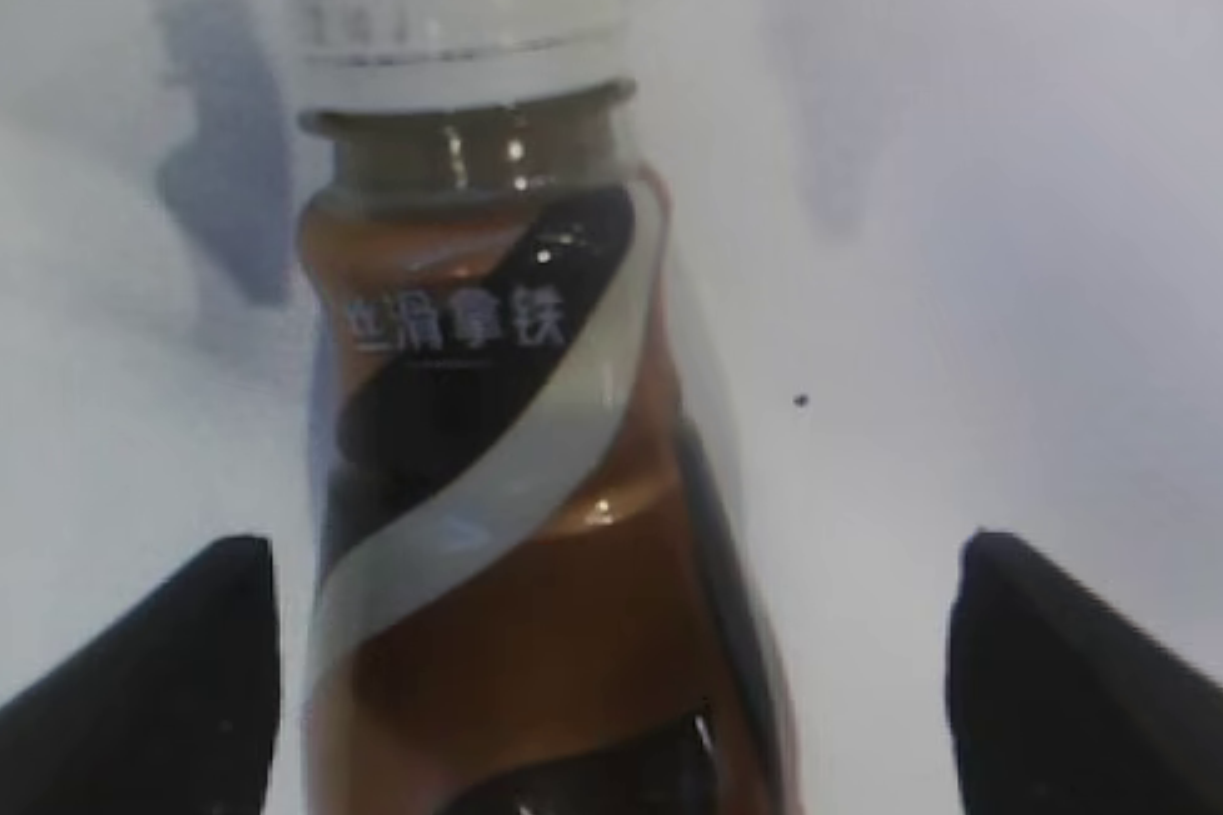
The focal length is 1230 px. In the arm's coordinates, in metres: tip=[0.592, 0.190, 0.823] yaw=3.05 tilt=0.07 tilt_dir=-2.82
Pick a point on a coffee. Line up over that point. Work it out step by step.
Coffee: at (521, 568)
Spot straight below the gripper: (617, 623)
Gap right in the picture ≈ -0.010 m
Gap up in the picture ≈ 0.007 m
Picture right, in the arm's axes = (cos(yaw), sin(yaw)) = (cos(3.05), sin(3.05)) = (-0.996, 0.091)
Picture up, in the arm's axes = (-sin(yaw), cos(yaw)) = (-0.091, -0.996)
Move = gap right * picture right + gap up * picture up = -0.010 * (-0.996, 0.091) + 0.007 * (-0.091, -0.996) = (0.009, -0.008) m
Goal = tip + move = (0.592, 0.190) + (0.009, -0.008) = (0.601, 0.182) m
Distance to move = sqrt(0.009^2 + (-0.008)^2) = 0.012 m
Lined up before the move (within 0.02 m)? 0.012 < 0.02, so yes
